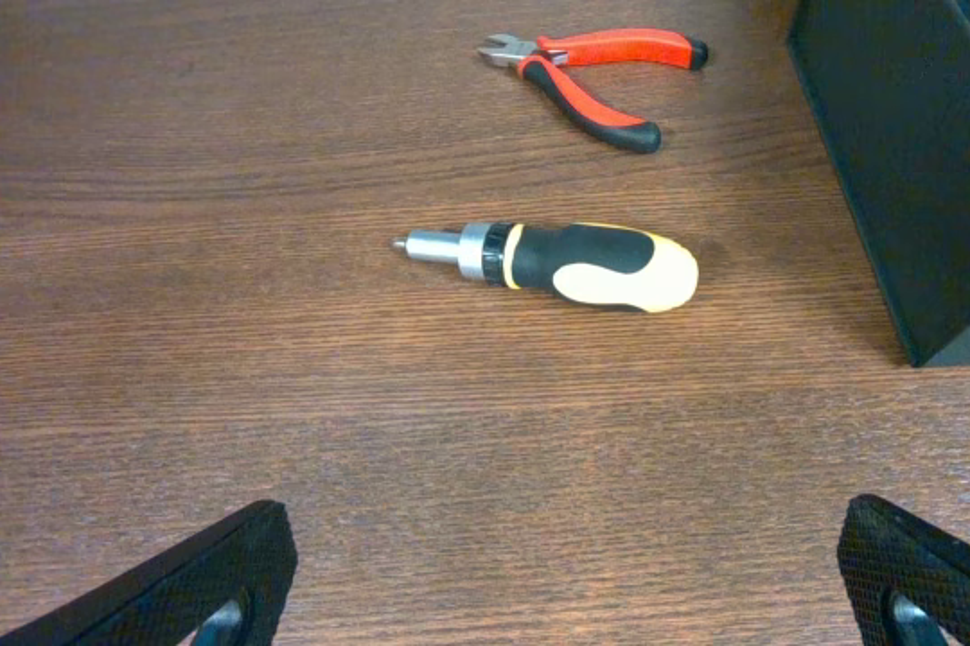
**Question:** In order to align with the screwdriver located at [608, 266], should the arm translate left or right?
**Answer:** right

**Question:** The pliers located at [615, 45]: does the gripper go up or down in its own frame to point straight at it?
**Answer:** up

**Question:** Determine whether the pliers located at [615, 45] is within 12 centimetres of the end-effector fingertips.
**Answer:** no

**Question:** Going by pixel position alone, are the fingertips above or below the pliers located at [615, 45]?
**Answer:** below

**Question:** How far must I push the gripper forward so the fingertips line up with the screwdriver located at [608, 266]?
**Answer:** ~4.5 inches

